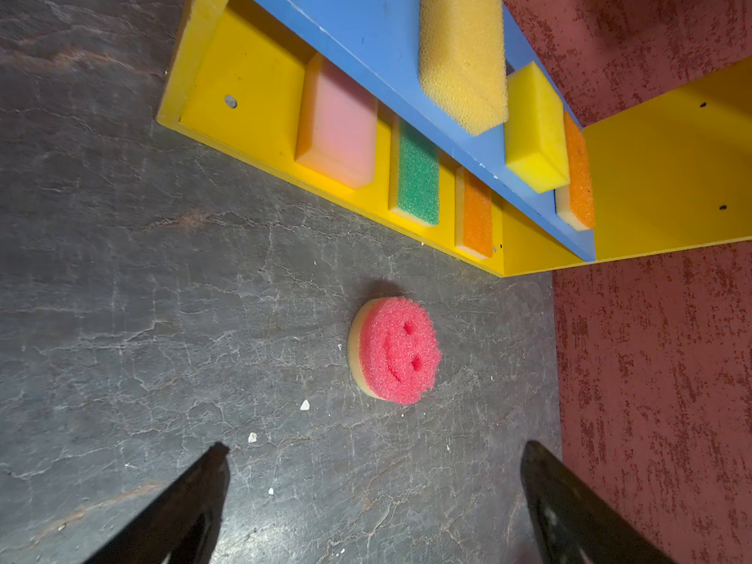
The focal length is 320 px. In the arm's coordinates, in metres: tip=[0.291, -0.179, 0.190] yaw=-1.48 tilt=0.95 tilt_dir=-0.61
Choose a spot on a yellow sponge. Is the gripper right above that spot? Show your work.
Yellow sponge: pixel (461, 26)
Going straight down, the gripper lands at: (199, 398)
Gap right in the image: about 0.084 m
Gap up in the image: about 0.217 m
Image right, in the arm's axes = (cos(yaw), sin(yaw)) = (cos(-1.48), sin(-1.48)) = (0.091, -0.996)
Image up, in the arm's axes = (-sin(yaw), cos(yaw)) = (0.996, 0.091)
Move = gap right * image right + gap up * image up = 0.084 * (0.091, -0.996) + 0.217 * (0.996, 0.091) = (0.224, -0.064) m
New position = tip + move = (0.291, -0.179) + (0.224, -0.064) = (0.515, -0.243) m
Distance to move = sqrt(0.224^2 + (-0.064)^2) = 0.233 m
Lined up (within 0.02 m)? 0.233 >= 0.02, so no
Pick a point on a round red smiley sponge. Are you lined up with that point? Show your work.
Round red smiley sponge: pixel (392, 343)
Going straight down, the gripper lands at: (199, 398)
Gap right in the image: about 0.160 m
Gap up in the image: about 0.037 m
Image right, in the arm's axes = (cos(yaw), sin(yaw)) = (cos(-1.48), sin(-1.48)) = (0.091, -0.996)
Image up, in the arm's axes = (-sin(yaw), cos(yaw)) = (0.996, 0.091)
Move = gap right * image right + gap up * image up = 0.160 * (0.091, -0.996) + 0.037 * (0.996, 0.091) = (0.051, -0.156) m
New position = tip + move = (0.291, -0.179) + (0.051, -0.156) = (0.342, -0.335) m
Distance to move = sqrt(0.051^2 + (-0.156)^2) = 0.164 m
Lined up (within 0.02 m)? 0.164 >= 0.02, so no
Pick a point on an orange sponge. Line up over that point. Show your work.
Orange sponge: pixel (574, 198)
Going straight down, the gripper lands at: (199, 398)
Gap right in the image: about 0.311 m
Gap up in the image: about 0.182 m
Image right, in the arm's axes = (cos(yaw), sin(yaw)) = (cos(-1.48), sin(-1.48)) = (0.091, -0.996)
Image up, in the arm's axes = (-sin(yaw), cos(yaw)) = (0.996, 0.091)
Move = gap right * image right + gap up * image up = 0.311 * (0.091, -0.996) + 0.182 * (0.996, 0.091) = (0.210, -0.293) m
New position = tip + move = (0.291, -0.179) + (0.210, -0.293) = (0.501, -0.472) m
Distance to move = sqrt(0.210^2 + (-0.293)^2) = 0.360 m
Lined up before moving (within 0.02 m)? 0.360 >= 0.02, so no
